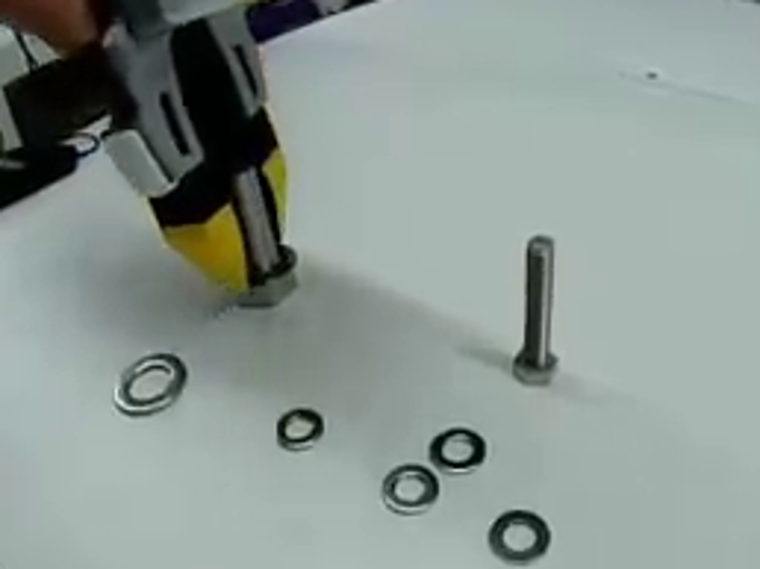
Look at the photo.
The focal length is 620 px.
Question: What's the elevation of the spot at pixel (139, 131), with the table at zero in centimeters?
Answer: 10.6

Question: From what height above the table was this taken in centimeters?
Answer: 17.5

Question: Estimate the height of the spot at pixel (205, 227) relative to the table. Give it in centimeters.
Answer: 5.8

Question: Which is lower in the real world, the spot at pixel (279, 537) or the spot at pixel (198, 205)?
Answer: spot at pixel (279, 537)

